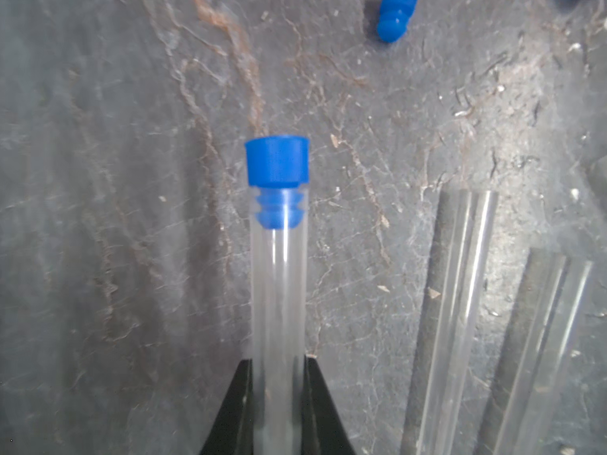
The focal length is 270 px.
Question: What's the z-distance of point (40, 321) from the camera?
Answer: 16.0cm

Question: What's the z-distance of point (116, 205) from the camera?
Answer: 15.1cm

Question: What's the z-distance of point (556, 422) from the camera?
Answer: 14.4cm

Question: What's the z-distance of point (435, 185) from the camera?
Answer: 13.9cm

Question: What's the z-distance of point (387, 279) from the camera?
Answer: 14.4cm

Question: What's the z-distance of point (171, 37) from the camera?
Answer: 14.2cm

